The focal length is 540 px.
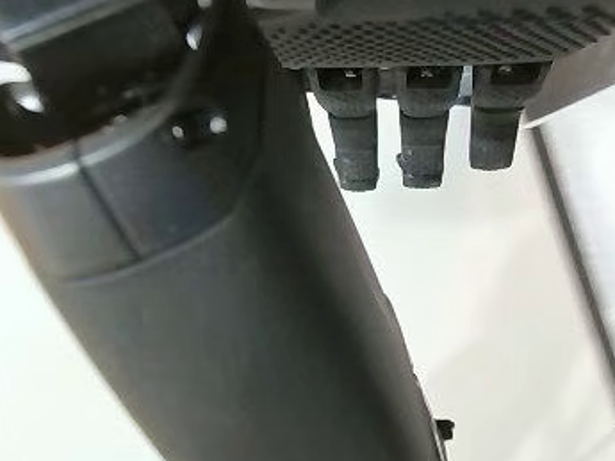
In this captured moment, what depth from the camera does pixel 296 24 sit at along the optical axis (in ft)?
0.23

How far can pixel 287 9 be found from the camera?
6.5 cm

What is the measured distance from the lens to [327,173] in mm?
69

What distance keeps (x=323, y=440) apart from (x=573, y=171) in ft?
2.53

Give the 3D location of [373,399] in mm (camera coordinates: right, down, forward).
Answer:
(9, 24, 74)

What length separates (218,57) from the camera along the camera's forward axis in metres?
0.06

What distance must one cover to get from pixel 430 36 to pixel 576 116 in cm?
76.3

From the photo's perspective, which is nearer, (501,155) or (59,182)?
(59,182)

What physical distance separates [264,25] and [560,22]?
3.7cm

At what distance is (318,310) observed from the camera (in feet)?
0.21

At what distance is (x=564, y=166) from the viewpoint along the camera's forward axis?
0.75 m

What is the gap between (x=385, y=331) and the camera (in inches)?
3.03

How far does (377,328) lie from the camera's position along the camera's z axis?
0.242ft

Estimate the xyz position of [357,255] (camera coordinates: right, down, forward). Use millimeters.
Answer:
(7, 3, 72)

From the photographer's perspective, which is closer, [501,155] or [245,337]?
[245,337]

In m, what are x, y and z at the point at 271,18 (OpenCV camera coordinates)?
(-0.004, -0.026, 0.068)

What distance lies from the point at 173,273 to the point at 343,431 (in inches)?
1.32

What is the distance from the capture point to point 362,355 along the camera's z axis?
7.1cm

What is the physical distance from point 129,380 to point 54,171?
25 mm

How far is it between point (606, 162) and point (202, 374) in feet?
2.52
